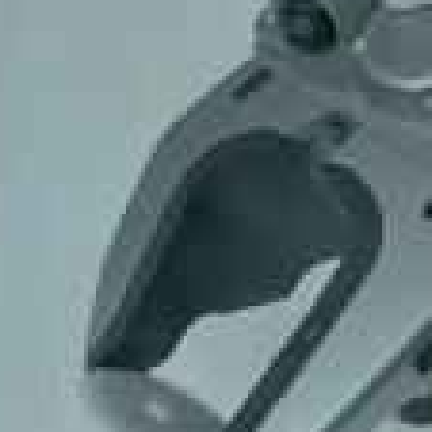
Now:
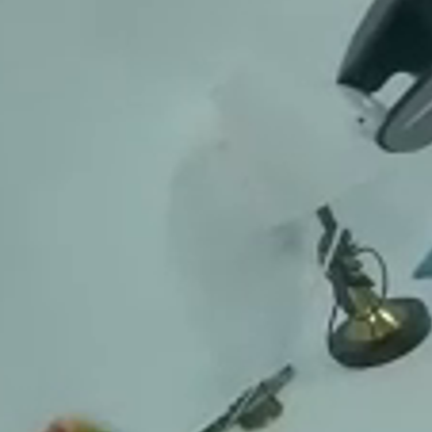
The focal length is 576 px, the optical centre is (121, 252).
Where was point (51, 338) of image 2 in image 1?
out of view
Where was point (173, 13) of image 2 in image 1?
[142, 103]
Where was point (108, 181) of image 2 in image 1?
hidden
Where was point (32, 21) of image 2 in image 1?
[1, 160]
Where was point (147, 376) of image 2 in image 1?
out of view
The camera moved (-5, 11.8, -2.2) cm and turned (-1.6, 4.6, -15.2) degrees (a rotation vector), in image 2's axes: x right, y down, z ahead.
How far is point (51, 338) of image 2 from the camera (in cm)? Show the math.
In image 1: out of view, so can't triangulate
Estimated depth ≈ 66.6 cm
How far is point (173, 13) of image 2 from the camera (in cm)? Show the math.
In image 1: (142, 103)
Lens distortion: too large to triangulate
Estimated depth ≈ 74.4 cm
